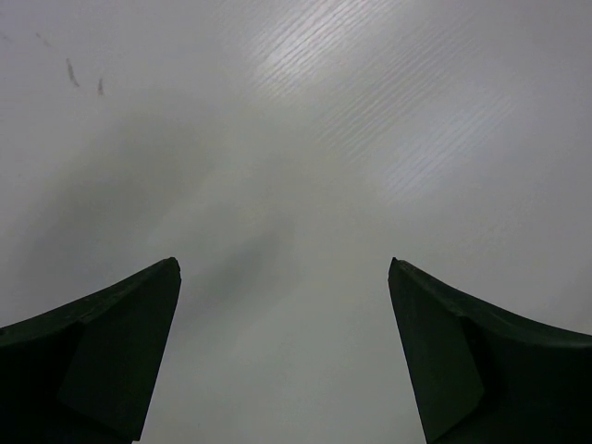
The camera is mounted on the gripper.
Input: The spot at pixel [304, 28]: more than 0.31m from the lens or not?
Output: no
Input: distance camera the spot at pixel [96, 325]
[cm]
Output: approx. 8.9cm
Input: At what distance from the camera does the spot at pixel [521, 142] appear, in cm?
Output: approx. 28.5cm
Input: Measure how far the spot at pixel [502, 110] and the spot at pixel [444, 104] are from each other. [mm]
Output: approx. 50mm
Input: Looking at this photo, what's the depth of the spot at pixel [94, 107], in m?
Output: approx. 0.225m
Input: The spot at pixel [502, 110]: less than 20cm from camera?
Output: no
